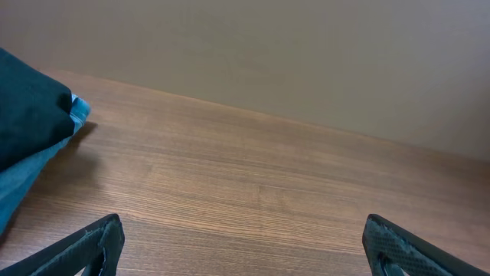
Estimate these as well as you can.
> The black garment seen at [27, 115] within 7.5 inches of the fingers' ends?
no
